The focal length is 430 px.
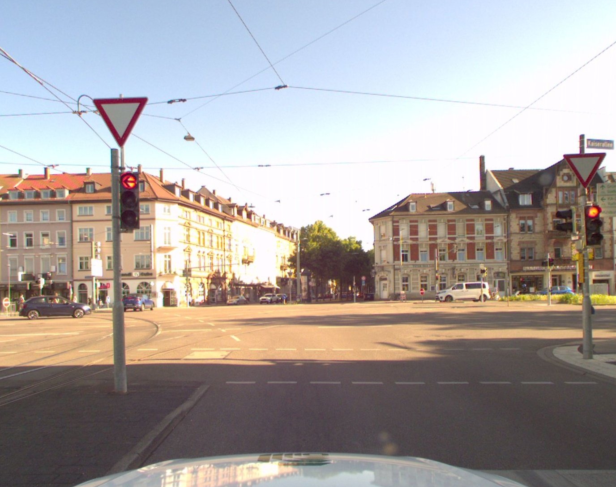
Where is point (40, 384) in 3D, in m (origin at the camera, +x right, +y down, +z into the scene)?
(-4.28, 2.20, 6.53)

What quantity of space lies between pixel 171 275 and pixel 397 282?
30.1 meters

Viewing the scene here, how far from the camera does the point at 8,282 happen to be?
56.1m

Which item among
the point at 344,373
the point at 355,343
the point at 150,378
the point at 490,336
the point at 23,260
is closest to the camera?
the point at 150,378

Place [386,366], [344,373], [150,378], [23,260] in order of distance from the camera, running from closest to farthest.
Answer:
[150,378], [344,373], [386,366], [23,260]

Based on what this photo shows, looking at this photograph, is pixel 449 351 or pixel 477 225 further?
pixel 477 225

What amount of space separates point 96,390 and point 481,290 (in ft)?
134

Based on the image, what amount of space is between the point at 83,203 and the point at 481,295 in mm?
50408

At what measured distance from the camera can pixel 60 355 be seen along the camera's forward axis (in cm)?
973

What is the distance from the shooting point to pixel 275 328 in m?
16.2

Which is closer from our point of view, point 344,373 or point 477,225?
point 344,373

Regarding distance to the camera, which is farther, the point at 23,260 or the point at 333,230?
the point at 333,230

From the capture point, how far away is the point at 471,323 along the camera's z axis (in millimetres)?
17333

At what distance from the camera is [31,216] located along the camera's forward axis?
57.2m

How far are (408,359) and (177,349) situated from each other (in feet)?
18.2

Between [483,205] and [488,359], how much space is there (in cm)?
5527

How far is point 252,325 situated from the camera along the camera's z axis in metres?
17.3

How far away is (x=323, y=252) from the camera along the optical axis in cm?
6921

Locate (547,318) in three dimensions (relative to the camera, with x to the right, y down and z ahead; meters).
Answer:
(10.39, 3.28, 19.21)

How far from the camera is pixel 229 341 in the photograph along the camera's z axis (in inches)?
470

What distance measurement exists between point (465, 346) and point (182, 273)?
53.4 metres

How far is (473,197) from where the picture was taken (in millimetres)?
62699

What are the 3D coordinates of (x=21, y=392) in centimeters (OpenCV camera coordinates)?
(-423, 215, 600)
